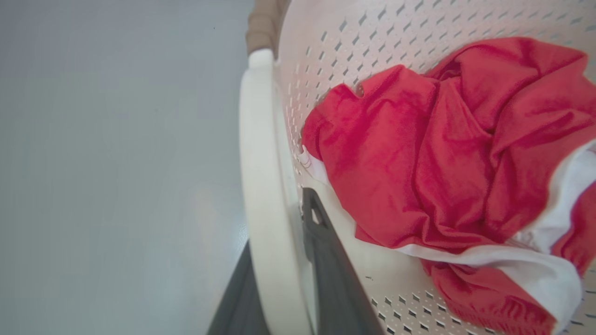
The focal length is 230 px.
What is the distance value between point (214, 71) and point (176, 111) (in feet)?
0.17

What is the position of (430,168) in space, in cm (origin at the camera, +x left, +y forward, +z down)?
(-11.0, 18.7, -0.7)

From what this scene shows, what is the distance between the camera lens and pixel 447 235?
18.0 centimetres

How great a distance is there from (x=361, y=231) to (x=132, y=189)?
0.689 ft

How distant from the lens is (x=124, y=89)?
201 mm

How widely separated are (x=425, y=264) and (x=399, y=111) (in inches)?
5.24

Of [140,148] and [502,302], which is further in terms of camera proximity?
[140,148]

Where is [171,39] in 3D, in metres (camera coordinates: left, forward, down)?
(0.117, 0.209, -0.129)

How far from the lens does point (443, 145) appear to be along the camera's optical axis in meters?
0.18

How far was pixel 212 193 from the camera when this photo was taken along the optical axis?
211 millimetres

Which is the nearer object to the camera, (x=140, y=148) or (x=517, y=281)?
(x=517, y=281)

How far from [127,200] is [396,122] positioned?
0.804 feet

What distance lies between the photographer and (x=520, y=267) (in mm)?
141

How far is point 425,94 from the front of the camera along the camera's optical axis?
0.18 metres

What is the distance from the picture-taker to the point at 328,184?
0.21 meters

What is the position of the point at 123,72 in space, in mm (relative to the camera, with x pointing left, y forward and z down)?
(158, 202, -95)

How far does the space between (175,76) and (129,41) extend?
5.4 cm

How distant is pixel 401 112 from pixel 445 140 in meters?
0.04

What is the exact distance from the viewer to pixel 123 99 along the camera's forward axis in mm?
201

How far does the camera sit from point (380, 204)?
0.644ft
